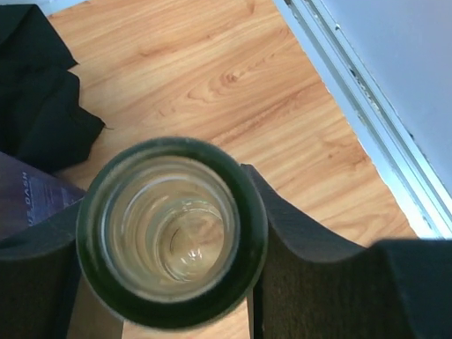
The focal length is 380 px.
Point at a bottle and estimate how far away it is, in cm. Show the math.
Position in the image: (137, 222)
Edges: (77, 233), (267, 233)
Size in the image = 267 − 77 = 190 px
True size ≈ 4.1 cm
Depth = focal length × true size ÷ size in the image = 380 × 4.1 ÷ 190 = 8.2 cm
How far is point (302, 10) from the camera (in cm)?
43.5
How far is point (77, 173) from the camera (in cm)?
35.5
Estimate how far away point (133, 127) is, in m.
0.371
